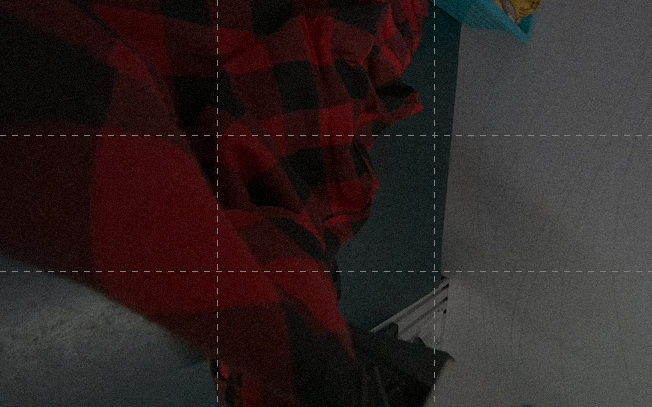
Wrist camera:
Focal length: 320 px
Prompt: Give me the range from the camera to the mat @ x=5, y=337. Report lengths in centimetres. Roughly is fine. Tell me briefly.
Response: I'd say 22 cm.

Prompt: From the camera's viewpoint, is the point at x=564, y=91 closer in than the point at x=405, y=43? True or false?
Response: False

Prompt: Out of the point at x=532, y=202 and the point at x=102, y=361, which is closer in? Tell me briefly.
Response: That's the point at x=102, y=361.

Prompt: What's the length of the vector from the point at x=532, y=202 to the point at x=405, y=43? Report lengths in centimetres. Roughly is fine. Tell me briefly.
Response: It's about 35 cm.

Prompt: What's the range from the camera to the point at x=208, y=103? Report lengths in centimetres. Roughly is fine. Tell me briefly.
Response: The camera is 26 cm from the point at x=208, y=103.

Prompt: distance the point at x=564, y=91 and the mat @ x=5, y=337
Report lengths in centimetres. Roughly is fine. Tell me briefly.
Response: That's roughly 67 cm.

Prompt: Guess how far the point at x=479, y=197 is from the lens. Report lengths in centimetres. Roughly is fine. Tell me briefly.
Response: The point at x=479, y=197 sits about 58 cm away.

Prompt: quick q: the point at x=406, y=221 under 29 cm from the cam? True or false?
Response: False

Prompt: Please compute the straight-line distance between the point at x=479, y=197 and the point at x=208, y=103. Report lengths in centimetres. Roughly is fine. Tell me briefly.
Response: That's roughly 50 cm.

